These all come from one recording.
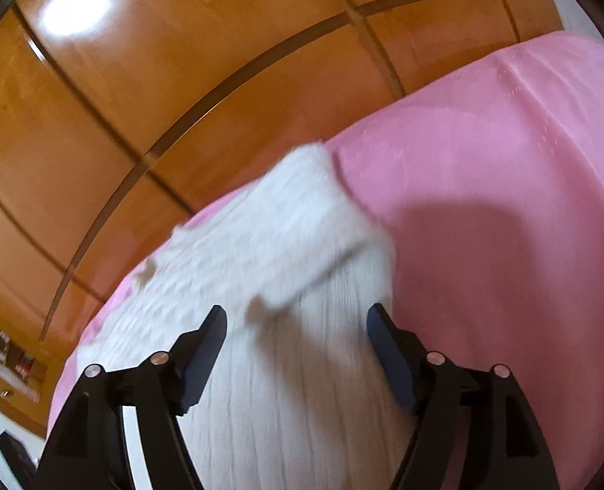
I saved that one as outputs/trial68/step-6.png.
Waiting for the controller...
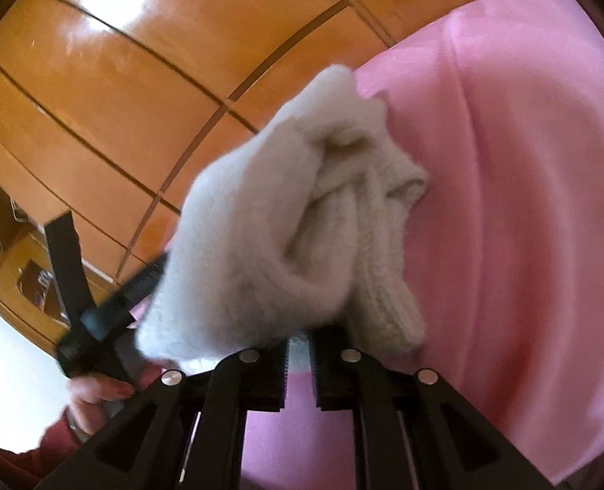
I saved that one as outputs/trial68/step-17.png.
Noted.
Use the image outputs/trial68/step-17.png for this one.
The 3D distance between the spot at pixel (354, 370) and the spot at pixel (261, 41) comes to 57.5 centimeters.
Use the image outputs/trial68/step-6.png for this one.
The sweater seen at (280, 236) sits 16.1 centimeters from the camera.
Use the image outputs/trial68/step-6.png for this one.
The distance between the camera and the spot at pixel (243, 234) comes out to 18.3 centimeters.
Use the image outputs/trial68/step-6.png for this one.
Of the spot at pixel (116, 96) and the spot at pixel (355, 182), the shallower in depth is the spot at pixel (355, 182).
